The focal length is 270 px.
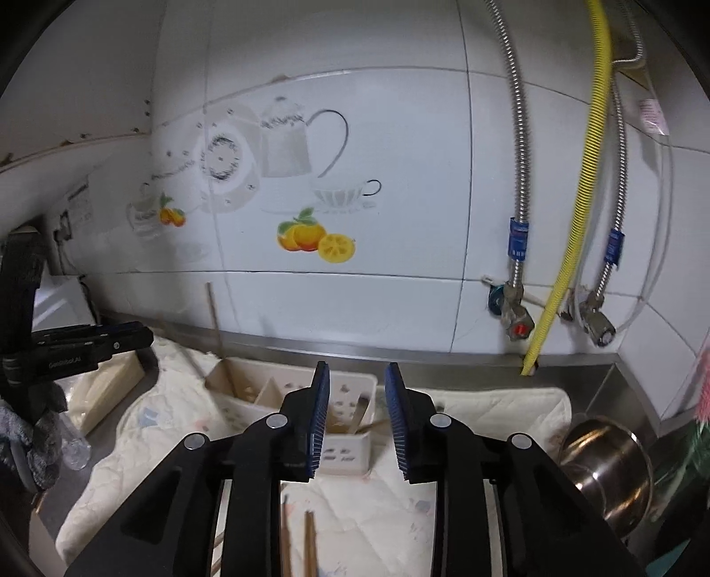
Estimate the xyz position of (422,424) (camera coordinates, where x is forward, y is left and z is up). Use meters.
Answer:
(0.080, -0.022, -0.039)

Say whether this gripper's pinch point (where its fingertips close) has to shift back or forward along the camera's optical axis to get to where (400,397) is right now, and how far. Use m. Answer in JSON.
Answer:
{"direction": "back", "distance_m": 0.035}

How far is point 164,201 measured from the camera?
13.34 inches

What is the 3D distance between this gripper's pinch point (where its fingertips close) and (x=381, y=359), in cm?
24.6

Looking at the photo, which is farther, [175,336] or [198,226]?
[175,336]

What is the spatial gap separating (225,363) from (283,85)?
35.1 centimetres

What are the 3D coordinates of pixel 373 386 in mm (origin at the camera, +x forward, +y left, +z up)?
(280, -21, -89)

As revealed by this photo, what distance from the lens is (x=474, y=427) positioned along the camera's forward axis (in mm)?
350

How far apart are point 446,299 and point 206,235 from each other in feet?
1.143

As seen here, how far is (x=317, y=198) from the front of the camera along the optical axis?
303 mm

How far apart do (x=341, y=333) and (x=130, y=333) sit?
276mm

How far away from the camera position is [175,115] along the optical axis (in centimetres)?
26.8

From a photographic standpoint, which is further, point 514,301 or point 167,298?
point 167,298

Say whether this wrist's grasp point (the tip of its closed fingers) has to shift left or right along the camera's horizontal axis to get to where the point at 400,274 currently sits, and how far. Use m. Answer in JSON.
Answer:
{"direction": "right", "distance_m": 0.055}

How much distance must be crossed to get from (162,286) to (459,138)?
0.531 metres

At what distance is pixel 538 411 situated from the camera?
32.7 centimetres

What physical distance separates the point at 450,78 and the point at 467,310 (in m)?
0.283

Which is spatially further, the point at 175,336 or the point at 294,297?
the point at 175,336

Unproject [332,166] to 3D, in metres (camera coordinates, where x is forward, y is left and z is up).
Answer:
(0.282, 0.024, 0.153)

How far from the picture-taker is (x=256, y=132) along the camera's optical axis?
0.273m

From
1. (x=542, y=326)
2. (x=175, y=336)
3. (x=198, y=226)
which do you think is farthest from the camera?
(x=175, y=336)

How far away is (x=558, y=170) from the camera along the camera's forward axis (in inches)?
8.71

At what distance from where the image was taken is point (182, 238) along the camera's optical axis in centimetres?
36.4

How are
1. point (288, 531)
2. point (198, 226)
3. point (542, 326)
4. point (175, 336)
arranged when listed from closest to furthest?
point (288, 531)
point (542, 326)
point (198, 226)
point (175, 336)

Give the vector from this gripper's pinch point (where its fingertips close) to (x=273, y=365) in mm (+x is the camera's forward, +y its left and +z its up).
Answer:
(182, 98, -40)

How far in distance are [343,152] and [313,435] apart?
284 mm

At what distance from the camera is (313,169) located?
28.6cm
